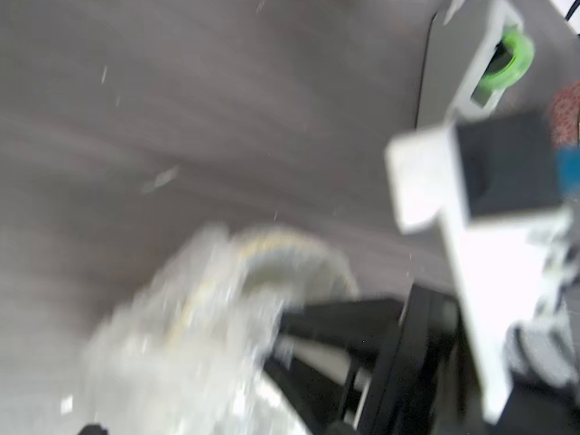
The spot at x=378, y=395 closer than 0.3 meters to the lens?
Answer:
yes
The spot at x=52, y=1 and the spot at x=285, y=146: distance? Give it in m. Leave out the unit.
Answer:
0.15
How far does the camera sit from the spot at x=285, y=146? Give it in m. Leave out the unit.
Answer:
0.26
